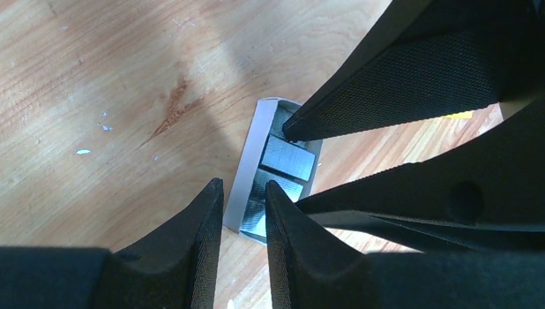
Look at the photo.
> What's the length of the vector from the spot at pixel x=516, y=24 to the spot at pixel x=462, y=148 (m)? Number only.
0.045
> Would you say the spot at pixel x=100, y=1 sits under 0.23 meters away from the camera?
yes
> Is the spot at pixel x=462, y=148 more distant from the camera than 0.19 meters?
no
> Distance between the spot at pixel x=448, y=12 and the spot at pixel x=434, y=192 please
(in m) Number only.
0.045
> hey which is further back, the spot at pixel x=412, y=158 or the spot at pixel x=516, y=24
spot at pixel x=412, y=158
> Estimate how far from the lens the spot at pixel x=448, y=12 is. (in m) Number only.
0.095
